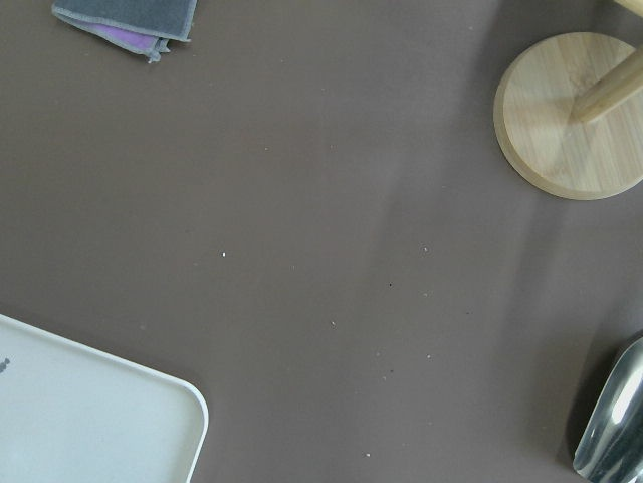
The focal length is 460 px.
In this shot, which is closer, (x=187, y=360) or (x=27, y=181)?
(x=187, y=360)

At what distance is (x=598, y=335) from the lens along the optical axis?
38.9 centimetres

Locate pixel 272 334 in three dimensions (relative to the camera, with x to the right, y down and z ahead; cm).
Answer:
(-4.3, 8.2, 40.3)

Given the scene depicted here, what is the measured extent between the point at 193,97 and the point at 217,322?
0.684 ft

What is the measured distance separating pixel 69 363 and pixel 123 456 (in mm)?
92

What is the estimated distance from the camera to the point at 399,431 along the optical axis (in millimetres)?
388

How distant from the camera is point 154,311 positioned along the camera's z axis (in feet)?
1.348

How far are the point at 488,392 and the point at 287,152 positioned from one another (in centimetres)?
27.0

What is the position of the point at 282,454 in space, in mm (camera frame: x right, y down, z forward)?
(-34, 180, 391)

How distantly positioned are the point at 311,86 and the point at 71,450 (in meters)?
0.384

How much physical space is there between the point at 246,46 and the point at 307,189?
0.489ft

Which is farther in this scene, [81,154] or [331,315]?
[81,154]

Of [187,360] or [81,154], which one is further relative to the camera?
[81,154]

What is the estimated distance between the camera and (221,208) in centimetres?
41.9

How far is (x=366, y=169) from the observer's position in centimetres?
41.6

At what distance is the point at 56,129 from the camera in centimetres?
43.6

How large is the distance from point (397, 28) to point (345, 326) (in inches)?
10.88

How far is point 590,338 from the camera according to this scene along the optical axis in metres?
0.389

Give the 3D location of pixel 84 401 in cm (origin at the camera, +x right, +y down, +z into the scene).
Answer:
(-20.7, 14.1, 40.3)

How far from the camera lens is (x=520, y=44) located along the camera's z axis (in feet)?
1.386

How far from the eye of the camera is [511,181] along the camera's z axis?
1.339 feet
